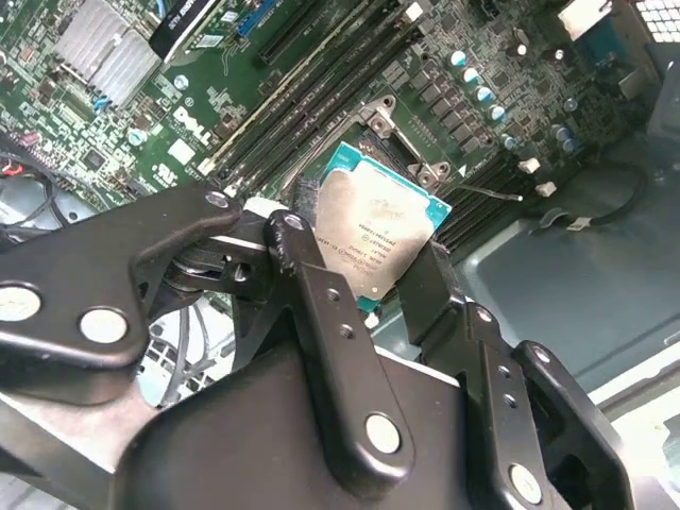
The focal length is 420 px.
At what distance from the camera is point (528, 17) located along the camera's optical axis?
23.7 cm

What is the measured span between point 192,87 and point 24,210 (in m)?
0.15

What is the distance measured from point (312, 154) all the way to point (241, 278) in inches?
6.99

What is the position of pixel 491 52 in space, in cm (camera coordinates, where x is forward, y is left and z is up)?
(24.6, -9.0, 11.8)

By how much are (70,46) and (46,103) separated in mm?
44

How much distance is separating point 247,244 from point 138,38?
0.20m

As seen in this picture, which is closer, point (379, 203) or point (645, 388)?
point (379, 203)

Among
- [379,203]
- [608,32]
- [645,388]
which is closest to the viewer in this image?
[379,203]

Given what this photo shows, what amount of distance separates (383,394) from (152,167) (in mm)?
255

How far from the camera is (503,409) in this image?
81mm

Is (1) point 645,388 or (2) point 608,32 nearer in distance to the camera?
(1) point 645,388

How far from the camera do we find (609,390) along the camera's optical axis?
0.16 m

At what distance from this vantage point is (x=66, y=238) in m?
0.07

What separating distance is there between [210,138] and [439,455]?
0.24 m

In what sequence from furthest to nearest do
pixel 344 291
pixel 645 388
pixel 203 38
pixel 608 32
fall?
1. pixel 608 32
2. pixel 203 38
3. pixel 645 388
4. pixel 344 291

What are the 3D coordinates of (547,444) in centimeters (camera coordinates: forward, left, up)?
(9.8, -4.9, -4.5)

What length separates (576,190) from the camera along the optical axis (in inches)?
10.55

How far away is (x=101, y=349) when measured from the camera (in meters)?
0.06

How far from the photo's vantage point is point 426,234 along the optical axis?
14.6cm

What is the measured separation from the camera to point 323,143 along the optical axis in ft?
0.87

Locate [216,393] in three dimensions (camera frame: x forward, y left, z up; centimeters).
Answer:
(6.4, 1.9, -2.2)

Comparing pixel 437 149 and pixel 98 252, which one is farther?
pixel 437 149

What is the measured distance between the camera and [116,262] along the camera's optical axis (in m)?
0.07
